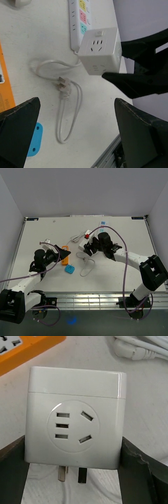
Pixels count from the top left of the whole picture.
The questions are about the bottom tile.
further back: the orange power strip seen at (6, 342) or the white cube socket seen at (74, 418) = orange power strip
the white cube socket seen at (74, 418) grip opening (centimeters) = 5.7
